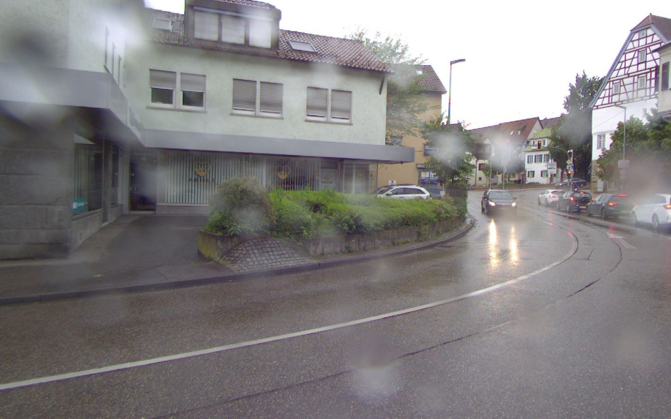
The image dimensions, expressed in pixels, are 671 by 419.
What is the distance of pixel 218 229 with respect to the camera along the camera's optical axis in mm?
9594

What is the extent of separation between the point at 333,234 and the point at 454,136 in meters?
11.1

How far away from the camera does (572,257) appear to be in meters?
10.1

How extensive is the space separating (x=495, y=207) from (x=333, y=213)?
18526 millimetres

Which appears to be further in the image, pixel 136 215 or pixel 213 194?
pixel 136 215

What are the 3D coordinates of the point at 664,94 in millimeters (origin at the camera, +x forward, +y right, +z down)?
(23602, 18212, -6098)

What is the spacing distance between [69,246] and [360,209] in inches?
267

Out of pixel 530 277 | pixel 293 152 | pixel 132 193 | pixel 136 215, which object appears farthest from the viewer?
pixel 132 193

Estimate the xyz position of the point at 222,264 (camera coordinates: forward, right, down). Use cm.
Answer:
(883, -226, 106)

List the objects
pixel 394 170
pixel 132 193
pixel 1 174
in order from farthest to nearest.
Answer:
pixel 394 170 > pixel 132 193 > pixel 1 174

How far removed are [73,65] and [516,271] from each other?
10.1 metres

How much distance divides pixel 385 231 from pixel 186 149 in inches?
402

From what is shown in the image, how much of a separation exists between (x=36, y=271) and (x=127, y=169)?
1046 cm

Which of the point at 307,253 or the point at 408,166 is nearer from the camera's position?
the point at 307,253

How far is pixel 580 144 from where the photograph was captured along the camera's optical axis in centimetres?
7000

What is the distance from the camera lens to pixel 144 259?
8802 mm

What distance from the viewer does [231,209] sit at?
31.0ft

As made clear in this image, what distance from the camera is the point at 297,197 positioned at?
12941 mm

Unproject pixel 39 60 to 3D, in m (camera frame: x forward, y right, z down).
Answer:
(8.57, -5.81, -2.82)

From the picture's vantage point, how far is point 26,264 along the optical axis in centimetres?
829

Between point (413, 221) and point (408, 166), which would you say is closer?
point (413, 221)

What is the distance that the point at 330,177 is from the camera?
20960mm

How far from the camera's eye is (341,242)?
10.9 meters
